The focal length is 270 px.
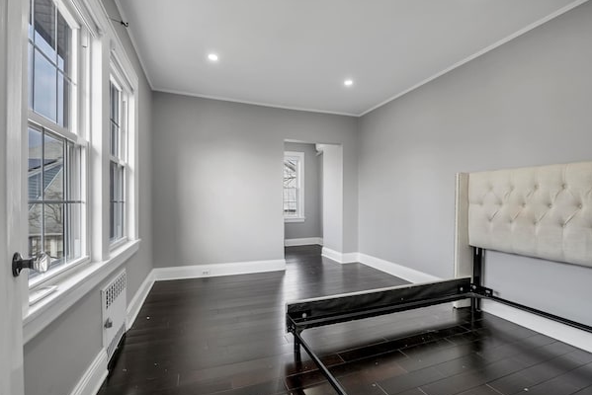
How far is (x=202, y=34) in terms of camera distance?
2.56 meters

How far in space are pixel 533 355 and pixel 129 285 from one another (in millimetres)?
3384

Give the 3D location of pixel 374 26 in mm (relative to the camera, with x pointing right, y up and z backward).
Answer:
(691, 1516, -2428)

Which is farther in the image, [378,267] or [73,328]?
[378,267]

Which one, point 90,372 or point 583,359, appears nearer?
point 90,372

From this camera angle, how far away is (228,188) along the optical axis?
422 centimetres

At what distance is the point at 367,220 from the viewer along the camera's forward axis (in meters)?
4.74

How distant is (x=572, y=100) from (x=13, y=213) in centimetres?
342

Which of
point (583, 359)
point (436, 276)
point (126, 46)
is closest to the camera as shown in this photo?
point (583, 359)

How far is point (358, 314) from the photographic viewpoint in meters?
2.09

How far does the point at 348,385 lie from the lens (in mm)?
1659

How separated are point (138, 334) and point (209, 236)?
1.90m

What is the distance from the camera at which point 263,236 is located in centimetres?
440

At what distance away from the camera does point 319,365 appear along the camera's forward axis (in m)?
1.51

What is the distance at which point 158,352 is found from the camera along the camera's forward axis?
203cm

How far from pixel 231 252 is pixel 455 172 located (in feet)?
10.6

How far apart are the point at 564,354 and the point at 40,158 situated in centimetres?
355

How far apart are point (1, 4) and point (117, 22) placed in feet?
5.57

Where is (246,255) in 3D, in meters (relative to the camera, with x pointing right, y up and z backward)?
(-0.78, -0.92, -4.28)

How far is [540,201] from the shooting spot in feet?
7.14

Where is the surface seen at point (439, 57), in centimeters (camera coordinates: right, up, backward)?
(155, 151, -296)

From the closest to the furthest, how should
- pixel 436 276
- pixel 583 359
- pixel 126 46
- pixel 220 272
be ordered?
1. pixel 583 359
2. pixel 126 46
3. pixel 436 276
4. pixel 220 272

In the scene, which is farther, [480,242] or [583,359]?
[480,242]
